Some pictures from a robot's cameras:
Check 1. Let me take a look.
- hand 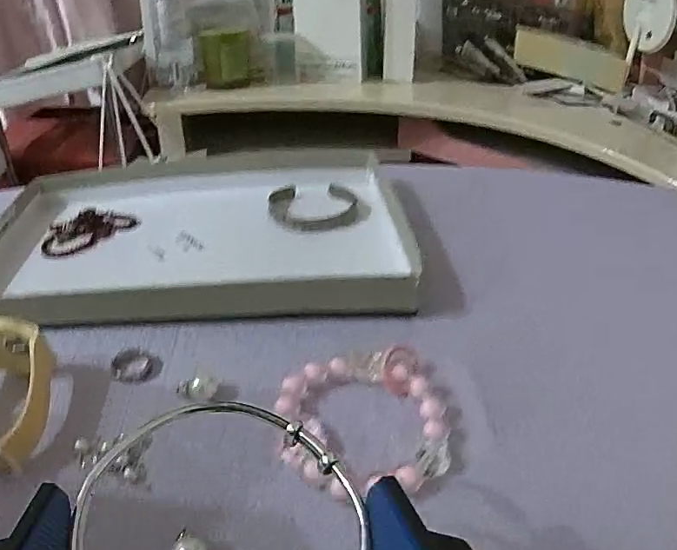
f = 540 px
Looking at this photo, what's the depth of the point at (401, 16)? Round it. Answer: Its depth is about 79 cm.
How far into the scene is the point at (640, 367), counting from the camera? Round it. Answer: I'd estimate 27 cm.
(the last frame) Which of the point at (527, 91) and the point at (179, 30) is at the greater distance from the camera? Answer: I think the point at (527, 91).
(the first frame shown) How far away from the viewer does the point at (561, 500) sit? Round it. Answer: Approximately 20 cm.
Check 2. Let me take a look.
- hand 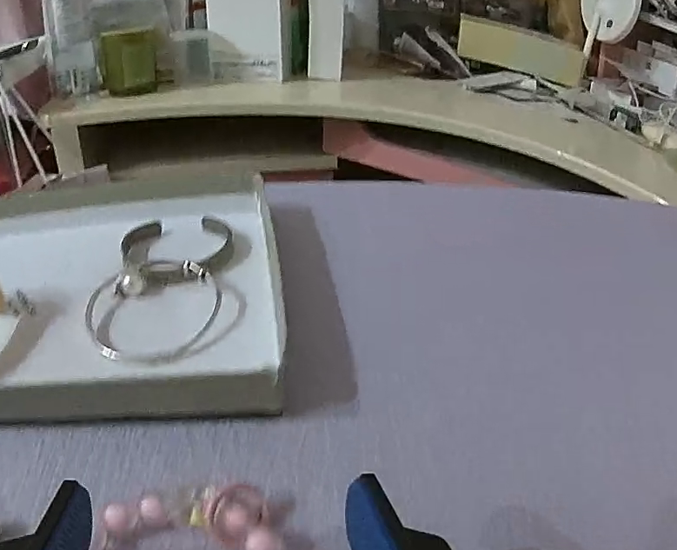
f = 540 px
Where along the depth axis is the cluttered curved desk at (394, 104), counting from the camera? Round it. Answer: Its depth is about 67 cm.
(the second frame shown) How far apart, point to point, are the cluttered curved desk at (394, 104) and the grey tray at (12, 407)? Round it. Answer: 60 cm
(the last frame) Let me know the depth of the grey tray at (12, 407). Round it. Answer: About 18 cm.
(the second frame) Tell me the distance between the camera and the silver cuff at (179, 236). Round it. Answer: The silver cuff at (179, 236) sits about 32 cm away.
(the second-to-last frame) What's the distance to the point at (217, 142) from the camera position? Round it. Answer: Its depth is about 80 cm.
